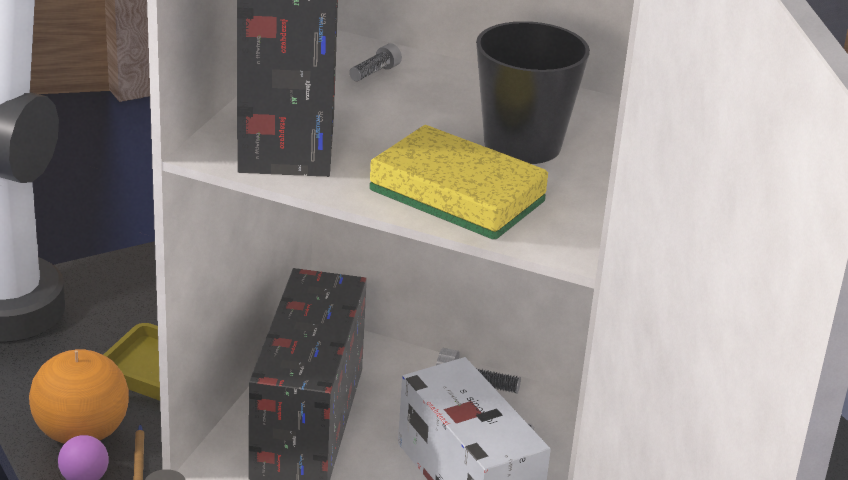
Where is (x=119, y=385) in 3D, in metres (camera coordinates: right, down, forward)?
(-0.249, 0.119, 1.359)

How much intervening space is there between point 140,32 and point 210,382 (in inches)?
96.15

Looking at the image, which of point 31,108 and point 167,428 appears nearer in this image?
point 167,428

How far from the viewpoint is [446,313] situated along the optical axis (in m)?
1.481

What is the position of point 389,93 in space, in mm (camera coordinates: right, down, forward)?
(-27, -114, 1290)

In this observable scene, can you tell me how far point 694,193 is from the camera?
884 mm

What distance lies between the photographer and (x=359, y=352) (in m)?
1.438

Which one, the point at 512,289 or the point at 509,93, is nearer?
the point at 509,93

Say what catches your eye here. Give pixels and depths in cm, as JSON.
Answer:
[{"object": "box", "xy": [466, 428], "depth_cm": 130.0}, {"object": "ball", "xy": [83, 458], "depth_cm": 131.4}]

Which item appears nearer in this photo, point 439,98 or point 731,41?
point 731,41

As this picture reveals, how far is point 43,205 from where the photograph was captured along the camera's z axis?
3376 millimetres

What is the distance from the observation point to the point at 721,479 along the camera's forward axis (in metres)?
0.851

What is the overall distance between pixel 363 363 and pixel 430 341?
0.066 metres

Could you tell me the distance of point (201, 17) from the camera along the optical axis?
3.880 ft

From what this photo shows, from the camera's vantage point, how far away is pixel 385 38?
1.366 meters

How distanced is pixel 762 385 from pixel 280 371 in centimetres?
58.4

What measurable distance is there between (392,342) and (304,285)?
0.142m

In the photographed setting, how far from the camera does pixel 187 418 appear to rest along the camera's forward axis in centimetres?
134.1
